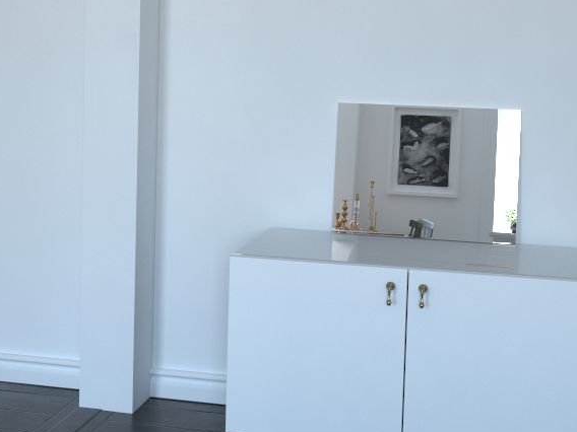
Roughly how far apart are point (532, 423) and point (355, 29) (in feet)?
5.08

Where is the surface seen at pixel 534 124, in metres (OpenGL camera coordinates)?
(0.92, 0.34, -3.29)

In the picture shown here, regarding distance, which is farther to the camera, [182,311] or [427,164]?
[182,311]

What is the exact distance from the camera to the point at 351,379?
119 inches

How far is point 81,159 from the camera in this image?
3735 mm

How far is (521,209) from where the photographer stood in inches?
132

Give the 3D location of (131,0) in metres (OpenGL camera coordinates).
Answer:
(-0.60, 0.82, -3.37)

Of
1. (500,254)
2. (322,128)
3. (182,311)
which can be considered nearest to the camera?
(322,128)

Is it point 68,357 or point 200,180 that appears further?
point 68,357

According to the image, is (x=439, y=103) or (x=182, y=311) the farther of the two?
(x=182, y=311)

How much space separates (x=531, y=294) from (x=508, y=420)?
0.42 metres

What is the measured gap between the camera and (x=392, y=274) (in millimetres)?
2929

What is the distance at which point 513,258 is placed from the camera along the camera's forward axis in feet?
27.8

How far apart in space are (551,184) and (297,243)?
4240 millimetres

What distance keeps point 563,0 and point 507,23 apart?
219mm

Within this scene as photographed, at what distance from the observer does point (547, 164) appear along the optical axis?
3299mm

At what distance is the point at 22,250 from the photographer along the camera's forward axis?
12.7ft

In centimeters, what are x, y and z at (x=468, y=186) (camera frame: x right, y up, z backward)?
(68, 11, -335)

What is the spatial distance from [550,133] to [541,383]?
0.95 m

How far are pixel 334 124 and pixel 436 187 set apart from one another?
463 millimetres

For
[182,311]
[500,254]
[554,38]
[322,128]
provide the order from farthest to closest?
[500,254]
[182,311]
[322,128]
[554,38]

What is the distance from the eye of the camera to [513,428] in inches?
115

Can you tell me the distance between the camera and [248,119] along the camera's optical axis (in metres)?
3.54
